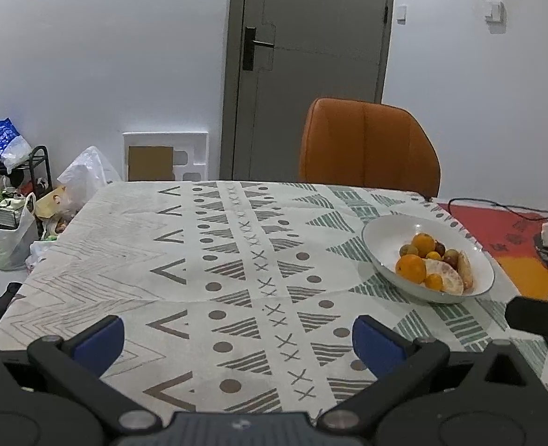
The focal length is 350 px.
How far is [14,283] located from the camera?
4.188 ft

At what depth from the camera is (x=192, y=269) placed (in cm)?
41.2

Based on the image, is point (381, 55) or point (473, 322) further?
point (381, 55)

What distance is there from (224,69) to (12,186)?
1335 millimetres

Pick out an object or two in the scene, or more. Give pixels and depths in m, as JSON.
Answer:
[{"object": "rack", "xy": [32, 161], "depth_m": 1.542}, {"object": "orange chair", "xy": [369, 143], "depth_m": 1.008}, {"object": "white bowl", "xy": [383, 234], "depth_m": 0.516}]

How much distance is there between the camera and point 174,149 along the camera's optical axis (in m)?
1.79

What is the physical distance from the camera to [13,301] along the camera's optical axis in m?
0.31

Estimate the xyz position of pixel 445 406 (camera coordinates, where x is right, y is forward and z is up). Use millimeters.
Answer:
(37, 59, -38)

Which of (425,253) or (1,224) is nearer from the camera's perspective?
(425,253)

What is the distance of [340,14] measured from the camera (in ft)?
5.36

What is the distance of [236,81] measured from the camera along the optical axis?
171.5 cm

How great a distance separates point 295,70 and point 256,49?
0.24m

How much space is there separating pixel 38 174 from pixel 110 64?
0.76 meters

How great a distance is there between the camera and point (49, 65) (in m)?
1.44

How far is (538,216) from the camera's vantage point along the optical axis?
31.48 inches

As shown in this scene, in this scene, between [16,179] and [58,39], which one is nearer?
[58,39]

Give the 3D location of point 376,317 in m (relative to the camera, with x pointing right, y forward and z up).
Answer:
(0.120, 0.379, -0.107)

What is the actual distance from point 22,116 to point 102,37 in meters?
0.65
